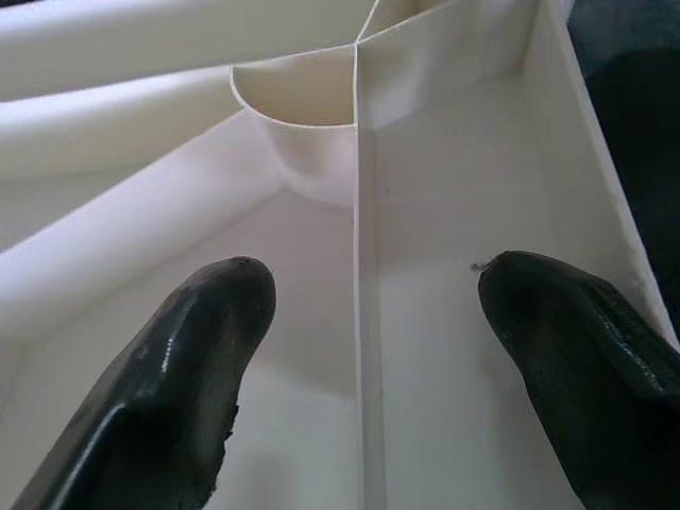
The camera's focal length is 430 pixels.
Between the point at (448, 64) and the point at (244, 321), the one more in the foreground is the point at (244, 321).
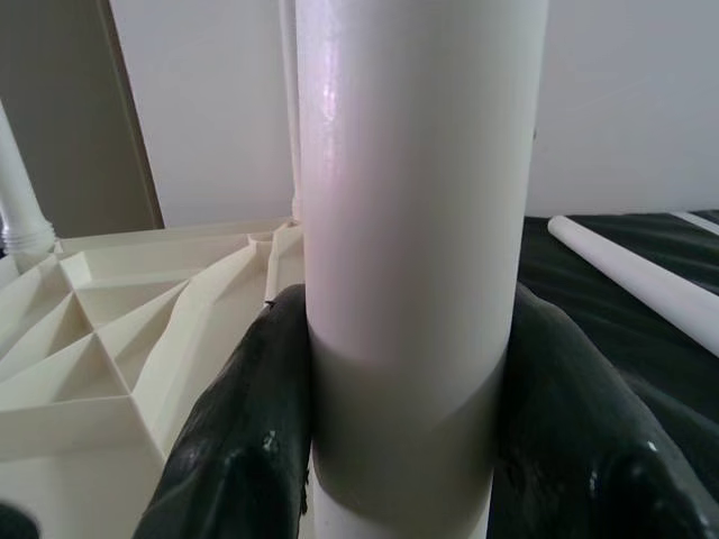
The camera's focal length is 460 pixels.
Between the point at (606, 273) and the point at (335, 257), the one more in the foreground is the point at (335, 257).
